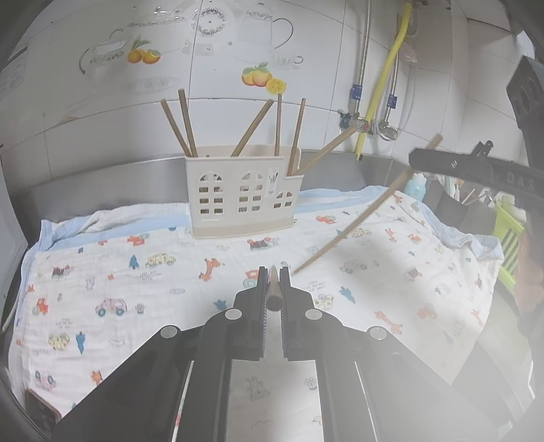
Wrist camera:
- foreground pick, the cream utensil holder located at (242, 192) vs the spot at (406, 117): cream utensil holder located at (242, 192)
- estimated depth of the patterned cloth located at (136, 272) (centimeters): 25.6
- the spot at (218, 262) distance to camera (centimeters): 30.5
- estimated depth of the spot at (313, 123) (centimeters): 46.6
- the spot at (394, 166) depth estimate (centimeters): 62.2
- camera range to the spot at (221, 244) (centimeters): 33.9
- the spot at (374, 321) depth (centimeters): 24.1
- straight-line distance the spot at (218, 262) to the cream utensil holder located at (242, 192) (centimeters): 11.5
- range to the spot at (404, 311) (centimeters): 25.5
